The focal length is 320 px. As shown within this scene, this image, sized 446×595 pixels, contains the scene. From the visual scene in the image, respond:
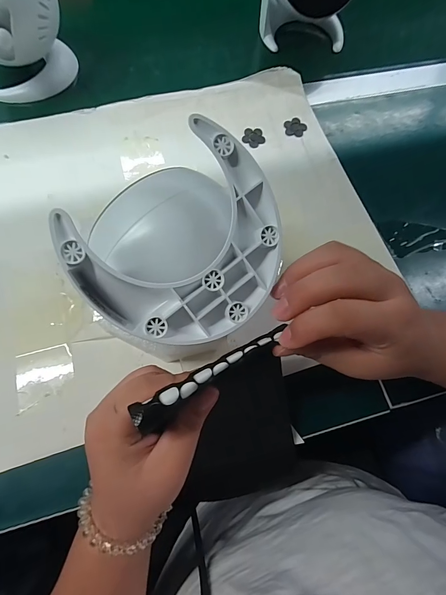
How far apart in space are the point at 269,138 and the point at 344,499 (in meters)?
0.365

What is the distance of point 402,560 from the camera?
0.630 ft

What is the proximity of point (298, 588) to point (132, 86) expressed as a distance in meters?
0.501

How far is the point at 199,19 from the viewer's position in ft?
1.508

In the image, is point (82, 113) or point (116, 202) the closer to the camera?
point (116, 202)

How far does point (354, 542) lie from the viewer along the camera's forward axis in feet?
0.695

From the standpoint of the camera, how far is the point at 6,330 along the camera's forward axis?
11.14 inches

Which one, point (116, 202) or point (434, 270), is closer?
point (116, 202)

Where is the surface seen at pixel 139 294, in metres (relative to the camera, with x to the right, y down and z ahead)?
(-0.047, -0.001, 0.180)

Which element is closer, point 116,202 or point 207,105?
point 116,202

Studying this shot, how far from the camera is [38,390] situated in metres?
0.265

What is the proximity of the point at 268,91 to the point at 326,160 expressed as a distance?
0.115 m

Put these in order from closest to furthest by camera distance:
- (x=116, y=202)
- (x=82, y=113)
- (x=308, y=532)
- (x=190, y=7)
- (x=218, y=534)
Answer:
(x=116, y=202) → (x=308, y=532) → (x=218, y=534) → (x=82, y=113) → (x=190, y=7)

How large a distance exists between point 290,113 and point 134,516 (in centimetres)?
41.9

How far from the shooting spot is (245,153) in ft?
0.586

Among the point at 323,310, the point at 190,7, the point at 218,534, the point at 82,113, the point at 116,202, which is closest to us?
the point at 323,310

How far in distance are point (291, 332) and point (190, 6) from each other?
0.513 meters

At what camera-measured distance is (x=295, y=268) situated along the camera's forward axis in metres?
0.186

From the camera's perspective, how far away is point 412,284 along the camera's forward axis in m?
0.323

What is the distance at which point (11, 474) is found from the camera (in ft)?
0.811

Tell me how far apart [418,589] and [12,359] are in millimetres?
321

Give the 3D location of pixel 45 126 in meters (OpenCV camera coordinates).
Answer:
(-0.196, -0.189, 0.359)

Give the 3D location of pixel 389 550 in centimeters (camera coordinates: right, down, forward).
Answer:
(10.3, 15.6, 20.0)
